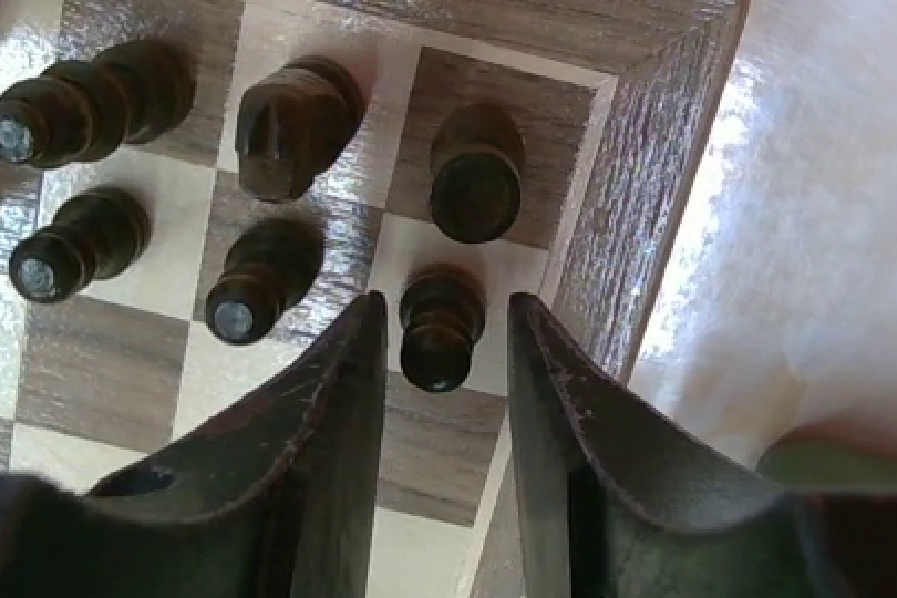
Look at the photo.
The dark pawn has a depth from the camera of 14 cm.
